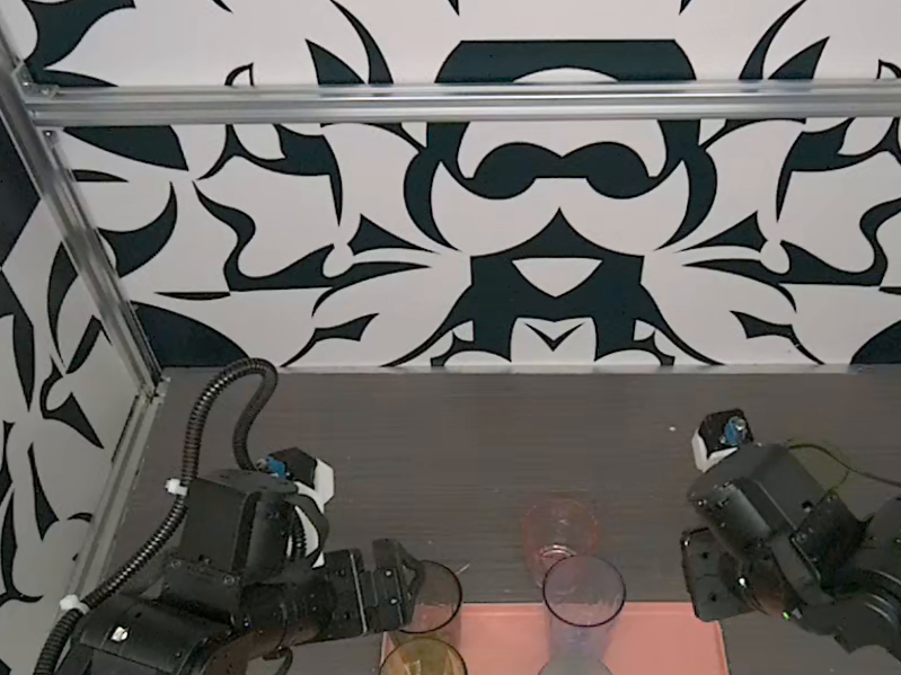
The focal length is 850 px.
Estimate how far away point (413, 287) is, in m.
1.182
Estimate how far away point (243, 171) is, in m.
1.033
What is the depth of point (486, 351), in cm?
126.9
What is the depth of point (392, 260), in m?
1.143
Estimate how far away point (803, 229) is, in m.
1.125
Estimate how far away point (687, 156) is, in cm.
103.4
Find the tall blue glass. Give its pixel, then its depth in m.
(581, 630), 0.862 m
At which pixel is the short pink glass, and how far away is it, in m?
(557, 536), 1.037 m
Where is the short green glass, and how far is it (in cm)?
(831, 465), 61.9 cm
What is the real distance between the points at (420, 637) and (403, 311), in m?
0.549
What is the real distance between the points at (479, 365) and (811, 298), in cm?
48.2
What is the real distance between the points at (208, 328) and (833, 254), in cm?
87.6
